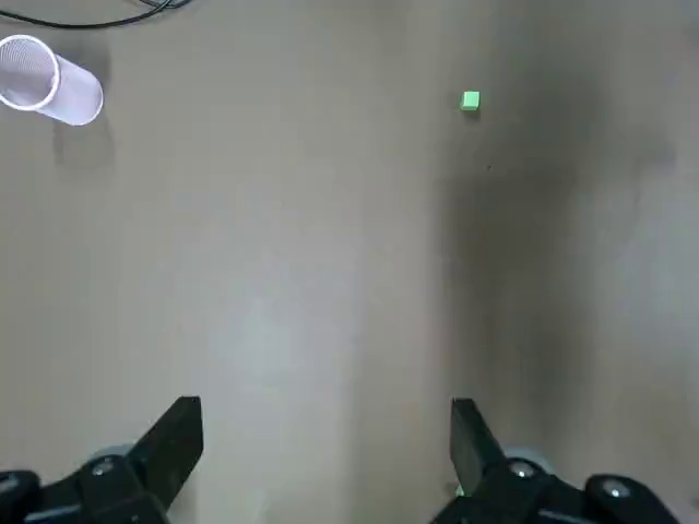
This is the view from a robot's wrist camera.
camera to the spot at pixel (296, 140) distance pls
(A) 61.3 cm (B) 31.5 cm
-> A
What's the as-the-crow-flies distance from the spot at pixel (296, 140) to the spot at pixel (558, 222)?
(A) 22.6 cm (B) 39.5 cm (C) 69.1 cm
-> B
So how far away from us is the spot at pixel (523, 115) in this picture?
(A) 59.5 cm (B) 35.8 cm
-> A
Let me know whether the spot at pixel (27, 392) is farther from the camera than 100 cm.
(A) No (B) Yes
-> A
The spot at pixel (678, 325) is how far from the camera?
(A) 60.9 cm (B) 87.7 cm (C) 42.3 cm
-> A
How far do you reckon the spot at pixel (27, 392) is from the spot at pixel (522, 368)?
(A) 53.3 cm (B) 36.8 cm (C) 77.2 cm (D) 25.4 cm
-> C
depth of the spot at pixel (558, 222)
(A) 60.5 cm (B) 37.4 cm
-> A
How far off is the spot at pixel (678, 325) from the spot at pixel (95, 159)?
(A) 46.6 cm (B) 89.4 cm (C) 24.3 cm
-> B
